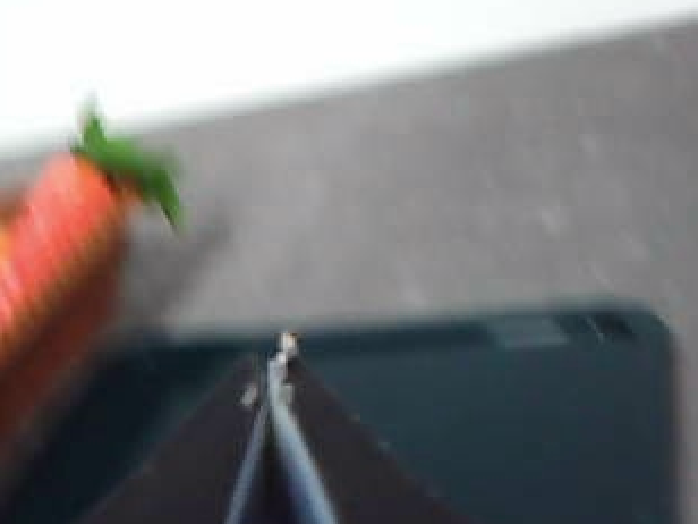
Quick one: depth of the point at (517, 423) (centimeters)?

38.6 centimeters

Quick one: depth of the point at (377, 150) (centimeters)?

65.4 centimeters

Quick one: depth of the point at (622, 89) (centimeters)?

63.5 centimeters

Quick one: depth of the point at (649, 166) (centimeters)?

53.5 centimeters

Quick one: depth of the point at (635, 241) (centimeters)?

47.7 centimeters

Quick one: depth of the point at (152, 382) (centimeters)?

48.1 centimeters

